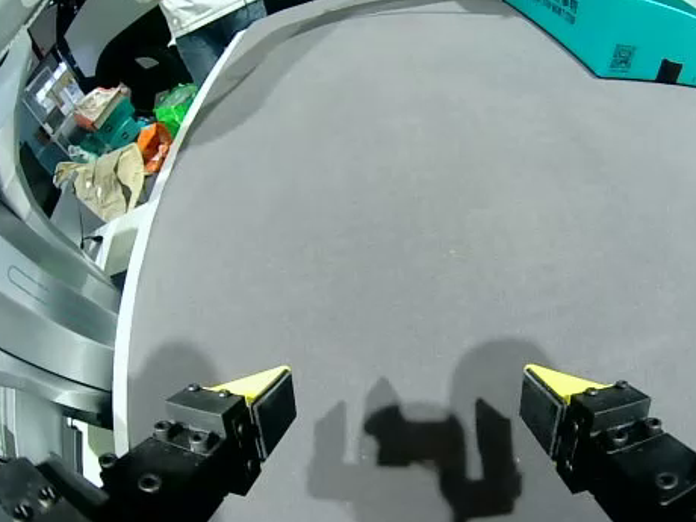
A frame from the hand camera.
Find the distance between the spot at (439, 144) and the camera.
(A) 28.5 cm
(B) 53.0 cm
A
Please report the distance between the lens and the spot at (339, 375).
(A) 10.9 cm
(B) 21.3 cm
B
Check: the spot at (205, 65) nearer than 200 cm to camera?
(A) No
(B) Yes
B
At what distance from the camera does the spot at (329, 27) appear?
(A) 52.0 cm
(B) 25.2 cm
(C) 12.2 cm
A
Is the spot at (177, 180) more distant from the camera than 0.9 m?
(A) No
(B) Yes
A
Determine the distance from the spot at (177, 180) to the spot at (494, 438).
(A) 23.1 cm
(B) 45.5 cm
B
